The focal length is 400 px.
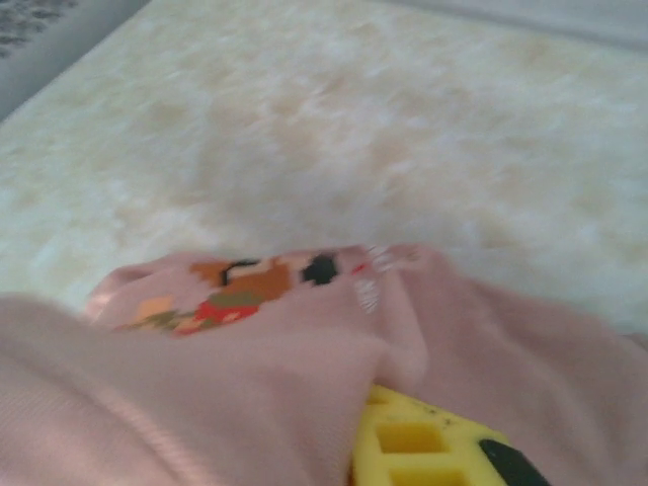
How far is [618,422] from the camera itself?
211 millimetres

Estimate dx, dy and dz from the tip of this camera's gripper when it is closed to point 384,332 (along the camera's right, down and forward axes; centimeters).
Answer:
(3.6, 1.7, 15.1)

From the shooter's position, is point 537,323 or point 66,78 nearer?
point 537,323

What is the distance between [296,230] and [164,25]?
0.424 metres

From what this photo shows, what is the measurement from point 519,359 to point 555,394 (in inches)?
0.98

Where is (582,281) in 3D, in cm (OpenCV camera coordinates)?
(18.6, 2.5, 28.3)

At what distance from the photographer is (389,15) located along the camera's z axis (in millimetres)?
479

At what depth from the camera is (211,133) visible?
17.04 inches

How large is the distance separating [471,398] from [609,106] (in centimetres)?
30.1

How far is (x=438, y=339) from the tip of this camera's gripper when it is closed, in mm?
173

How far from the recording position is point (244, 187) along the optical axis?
385 millimetres

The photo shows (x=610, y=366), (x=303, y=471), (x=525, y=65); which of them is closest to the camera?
(x=303, y=471)

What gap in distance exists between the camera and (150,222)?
38.6cm

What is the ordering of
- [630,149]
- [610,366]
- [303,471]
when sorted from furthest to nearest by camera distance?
[630,149], [610,366], [303,471]

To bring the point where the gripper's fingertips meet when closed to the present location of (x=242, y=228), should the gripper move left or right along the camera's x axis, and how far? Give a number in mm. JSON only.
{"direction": "left", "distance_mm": 75}

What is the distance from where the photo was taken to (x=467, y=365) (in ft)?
0.790

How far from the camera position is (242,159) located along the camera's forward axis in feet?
1.328

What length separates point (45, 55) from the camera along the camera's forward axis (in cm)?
56.1

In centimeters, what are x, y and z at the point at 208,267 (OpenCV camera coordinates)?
(-8.6, 1.5, 29.6)

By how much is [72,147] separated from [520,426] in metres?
0.524

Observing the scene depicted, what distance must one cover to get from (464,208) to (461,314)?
110 millimetres

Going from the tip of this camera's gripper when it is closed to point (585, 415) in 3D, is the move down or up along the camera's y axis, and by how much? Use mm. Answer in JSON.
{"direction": "down", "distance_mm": 56}

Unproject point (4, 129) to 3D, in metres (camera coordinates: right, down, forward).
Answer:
(-0.415, -0.154, 0.511)

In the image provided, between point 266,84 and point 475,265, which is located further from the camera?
point 266,84

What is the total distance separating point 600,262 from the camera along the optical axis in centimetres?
28.8

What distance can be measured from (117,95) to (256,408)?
0.541 m

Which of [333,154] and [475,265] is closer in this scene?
[475,265]
